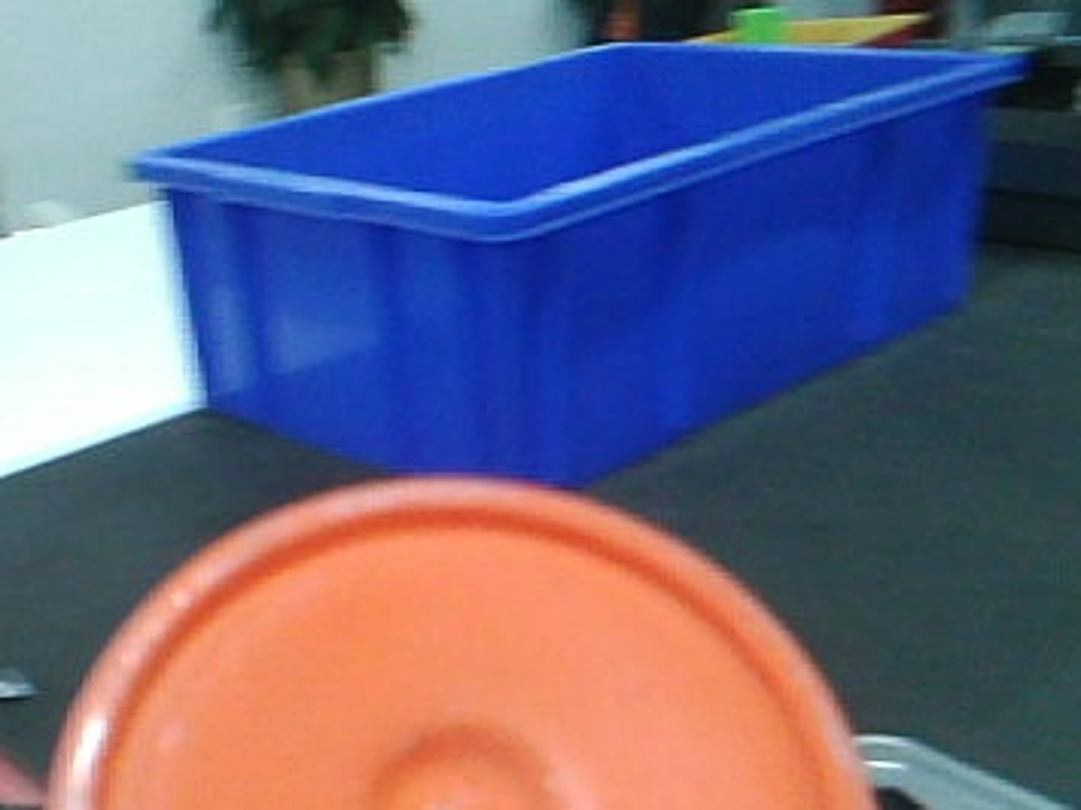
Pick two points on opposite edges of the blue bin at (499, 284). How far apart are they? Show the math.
Real size ≈ 52.6 cm
Endpoints: (198, 352), (980, 177)
Size in pixels = √((980 − 198)² + (352 − 177)²) = 801 px
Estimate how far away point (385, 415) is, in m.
0.87
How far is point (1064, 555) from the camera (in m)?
0.71
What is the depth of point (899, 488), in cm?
79.4
